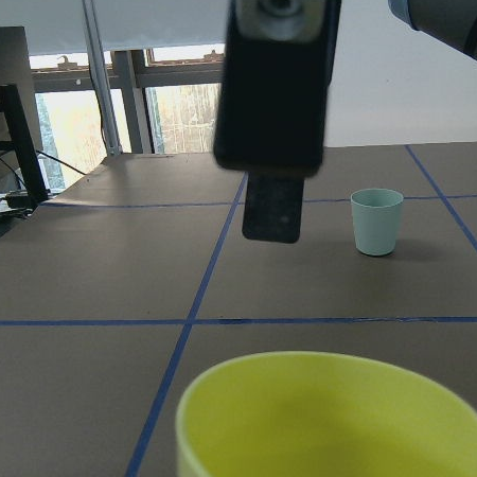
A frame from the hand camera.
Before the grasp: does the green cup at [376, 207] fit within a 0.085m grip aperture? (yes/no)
yes
